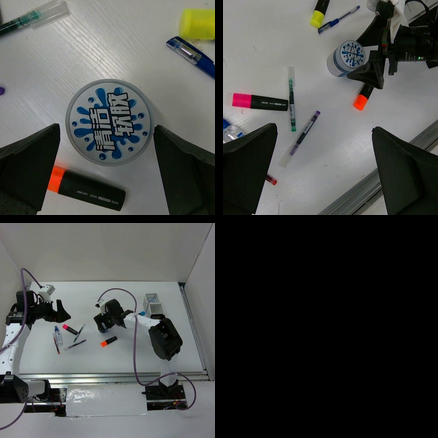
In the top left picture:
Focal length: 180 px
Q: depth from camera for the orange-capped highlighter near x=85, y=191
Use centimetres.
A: 20 centimetres
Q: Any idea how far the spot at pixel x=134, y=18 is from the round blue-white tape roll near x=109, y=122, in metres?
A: 0.12 metres
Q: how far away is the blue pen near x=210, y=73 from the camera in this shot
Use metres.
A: 0.17 metres
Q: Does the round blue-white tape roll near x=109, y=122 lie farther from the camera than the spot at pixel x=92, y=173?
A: No
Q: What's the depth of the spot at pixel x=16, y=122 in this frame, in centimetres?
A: 21 centimetres
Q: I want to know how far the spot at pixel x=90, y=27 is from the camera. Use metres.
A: 0.19 metres
